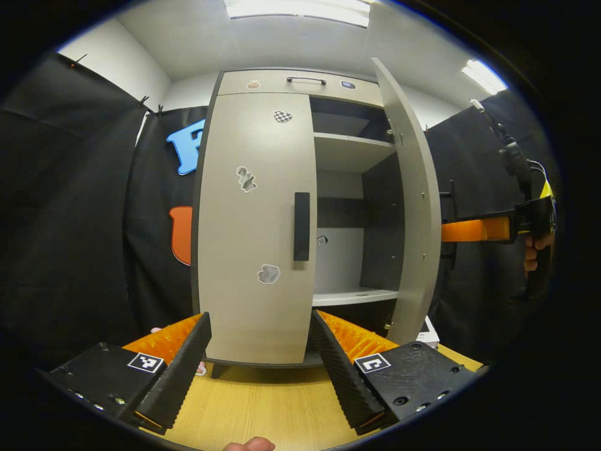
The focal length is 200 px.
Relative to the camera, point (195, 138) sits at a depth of 30.2 inches.
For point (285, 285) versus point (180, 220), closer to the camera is point (285, 285).
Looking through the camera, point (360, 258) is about 28.2 inches away.
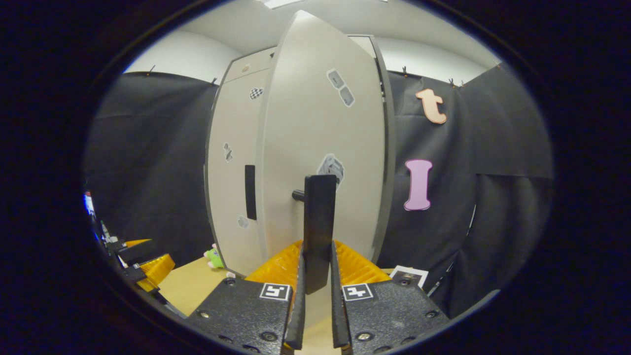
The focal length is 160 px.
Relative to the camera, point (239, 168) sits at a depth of 15.2 inches.
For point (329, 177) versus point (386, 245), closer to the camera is point (329, 177).
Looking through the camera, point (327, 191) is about 4.7 inches away.
